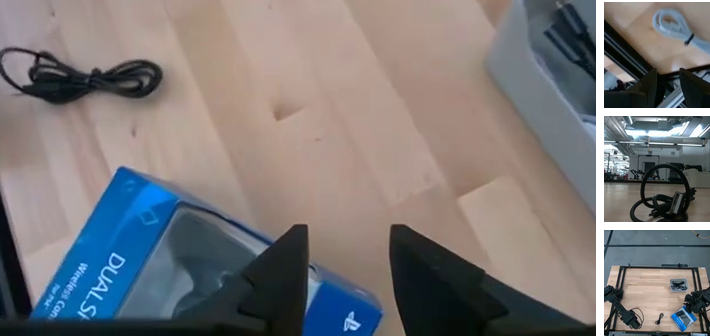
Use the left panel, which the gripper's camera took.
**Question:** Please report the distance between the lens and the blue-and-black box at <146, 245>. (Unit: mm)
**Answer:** The camera is 226 millimeters from the blue-and-black box at <146, 245>.

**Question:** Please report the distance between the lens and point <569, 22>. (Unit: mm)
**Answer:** The camera is 276 millimeters from point <569, 22>.

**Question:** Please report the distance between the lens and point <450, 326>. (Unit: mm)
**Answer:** The camera is 67 millimeters from point <450, 326>.

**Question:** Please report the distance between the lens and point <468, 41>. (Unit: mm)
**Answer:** The camera is 294 millimeters from point <468, 41>.

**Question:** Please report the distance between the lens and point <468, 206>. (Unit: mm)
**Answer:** The camera is 267 millimeters from point <468, 206>.

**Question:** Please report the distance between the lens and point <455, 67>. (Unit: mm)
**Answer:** The camera is 291 millimeters from point <455, 67>.

